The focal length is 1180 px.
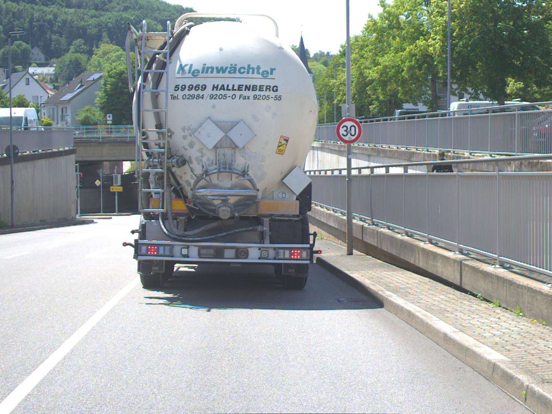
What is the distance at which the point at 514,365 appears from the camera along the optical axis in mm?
9116

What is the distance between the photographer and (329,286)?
62.7ft

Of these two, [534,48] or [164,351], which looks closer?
[164,351]

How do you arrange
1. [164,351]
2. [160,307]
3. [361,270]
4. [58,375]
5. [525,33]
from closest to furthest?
1. [58,375]
2. [164,351]
3. [160,307]
4. [361,270]
5. [525,33]

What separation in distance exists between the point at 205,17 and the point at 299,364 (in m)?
7.11

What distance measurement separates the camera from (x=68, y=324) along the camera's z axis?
42.3 feet

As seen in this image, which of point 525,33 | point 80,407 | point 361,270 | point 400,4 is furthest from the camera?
point 400,4

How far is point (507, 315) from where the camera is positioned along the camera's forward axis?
1265 centimetres

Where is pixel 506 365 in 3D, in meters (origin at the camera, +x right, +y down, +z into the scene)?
(1.81, 1.23, 9.24)

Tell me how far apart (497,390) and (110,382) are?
2935 mm

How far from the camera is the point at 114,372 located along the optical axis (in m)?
9.65

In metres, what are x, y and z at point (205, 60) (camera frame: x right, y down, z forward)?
(-0.92, -1.90, 15.39)

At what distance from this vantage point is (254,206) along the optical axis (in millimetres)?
15530

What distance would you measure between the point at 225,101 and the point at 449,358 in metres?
5.83

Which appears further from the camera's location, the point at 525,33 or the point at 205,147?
the point at 525,33

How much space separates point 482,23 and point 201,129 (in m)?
28.1

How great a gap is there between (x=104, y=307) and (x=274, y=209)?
8.62 feet

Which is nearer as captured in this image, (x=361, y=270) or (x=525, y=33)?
(x=361, y=270)

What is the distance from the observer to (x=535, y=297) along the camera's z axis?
11927 mm

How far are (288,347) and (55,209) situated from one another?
5181 centimetres

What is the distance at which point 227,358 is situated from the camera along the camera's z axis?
410 inches

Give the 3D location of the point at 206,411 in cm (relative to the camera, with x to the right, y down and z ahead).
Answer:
(-47, 136, 797)

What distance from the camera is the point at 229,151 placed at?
1527 centimetres
